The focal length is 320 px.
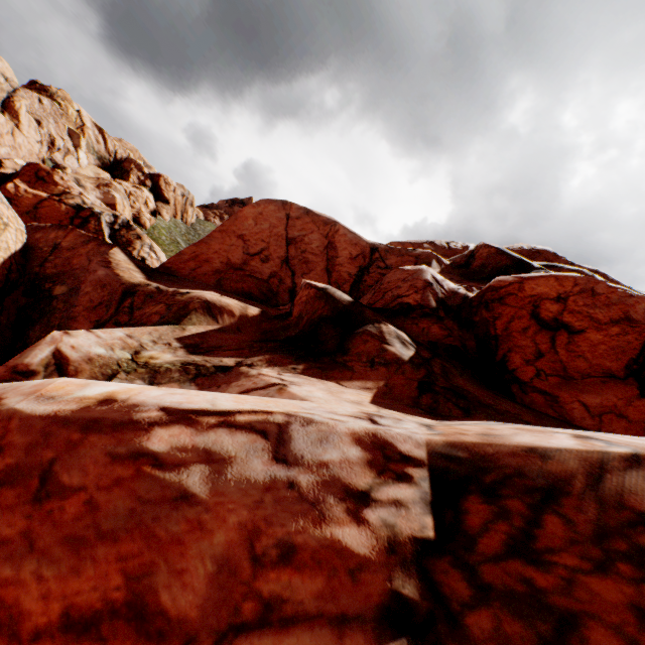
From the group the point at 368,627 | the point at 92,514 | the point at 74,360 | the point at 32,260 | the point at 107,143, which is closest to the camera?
the point at 368,627

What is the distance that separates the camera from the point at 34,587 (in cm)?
288

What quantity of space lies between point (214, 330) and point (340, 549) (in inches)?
452

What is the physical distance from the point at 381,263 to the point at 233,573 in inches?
841

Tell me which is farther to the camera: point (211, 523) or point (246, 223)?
point (246, 223)

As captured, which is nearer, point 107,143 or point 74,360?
point 74,360

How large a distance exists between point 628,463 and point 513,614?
2.19 meters

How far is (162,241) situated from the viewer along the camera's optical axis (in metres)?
44.1

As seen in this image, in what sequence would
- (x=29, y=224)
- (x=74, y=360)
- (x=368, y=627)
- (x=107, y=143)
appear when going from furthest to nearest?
(x=107, y=143) → (x=29, y=224) → (x=74, y=360) → (x=368, y=627)

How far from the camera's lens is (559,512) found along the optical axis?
129 inches

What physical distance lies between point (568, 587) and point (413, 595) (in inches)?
51.0

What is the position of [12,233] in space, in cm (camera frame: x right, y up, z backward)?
(-1637, 471, -1703)

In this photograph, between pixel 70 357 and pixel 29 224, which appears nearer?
pixel 70 357

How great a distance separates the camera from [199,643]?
8.74ft

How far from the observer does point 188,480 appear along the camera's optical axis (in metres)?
3.18

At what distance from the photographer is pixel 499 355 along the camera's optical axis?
12.6 m

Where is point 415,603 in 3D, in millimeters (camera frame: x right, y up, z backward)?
(812, -2444, -2809)

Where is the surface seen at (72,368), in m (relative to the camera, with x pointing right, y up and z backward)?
(-6.47, -1.19, -8.34)

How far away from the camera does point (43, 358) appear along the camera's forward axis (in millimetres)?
8188

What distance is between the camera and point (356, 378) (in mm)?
10000

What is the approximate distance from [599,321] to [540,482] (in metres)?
11.2

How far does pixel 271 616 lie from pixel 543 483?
10.2 feet

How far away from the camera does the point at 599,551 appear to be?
2893mm
